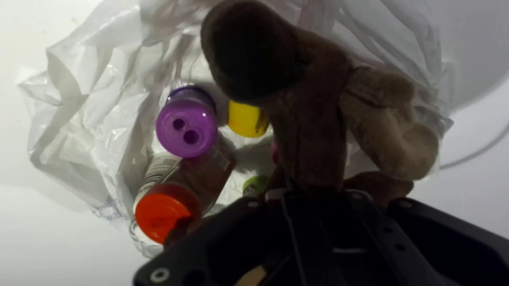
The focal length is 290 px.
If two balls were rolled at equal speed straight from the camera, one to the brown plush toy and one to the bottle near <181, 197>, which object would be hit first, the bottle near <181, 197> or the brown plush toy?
the brown plush toy
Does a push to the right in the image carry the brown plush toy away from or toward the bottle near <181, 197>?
away from
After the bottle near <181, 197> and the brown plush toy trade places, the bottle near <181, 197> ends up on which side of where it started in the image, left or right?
right
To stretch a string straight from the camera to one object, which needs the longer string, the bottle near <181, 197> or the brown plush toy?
the bottle
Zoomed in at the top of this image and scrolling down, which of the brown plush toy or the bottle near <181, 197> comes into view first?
the brown plush toy
